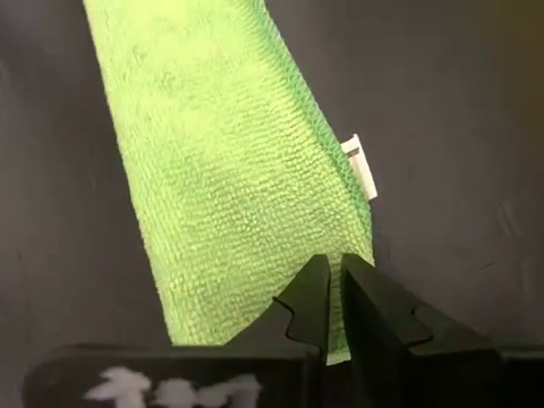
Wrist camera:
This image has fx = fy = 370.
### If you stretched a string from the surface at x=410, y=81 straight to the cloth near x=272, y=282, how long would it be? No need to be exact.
0.09 meters

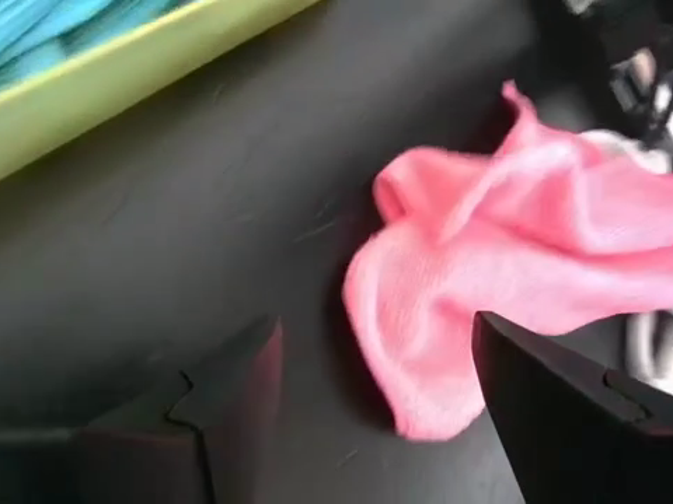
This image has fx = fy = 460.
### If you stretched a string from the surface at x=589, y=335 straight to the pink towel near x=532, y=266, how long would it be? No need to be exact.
0.14 meters

